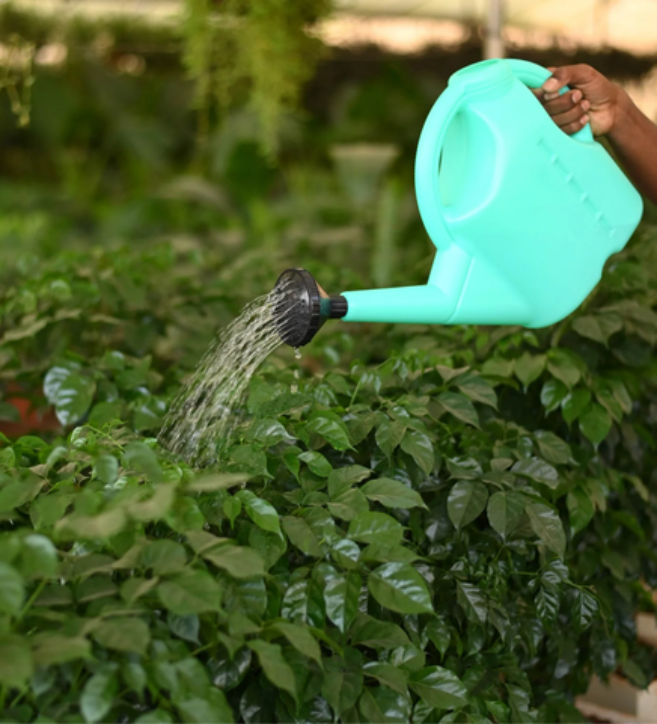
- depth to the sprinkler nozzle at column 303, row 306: 1.55m
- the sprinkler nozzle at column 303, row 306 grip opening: 0.09m
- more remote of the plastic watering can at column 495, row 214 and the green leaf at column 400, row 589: the plastic watering can
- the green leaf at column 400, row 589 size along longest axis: 0.08m
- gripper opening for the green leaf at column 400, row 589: 0.05m
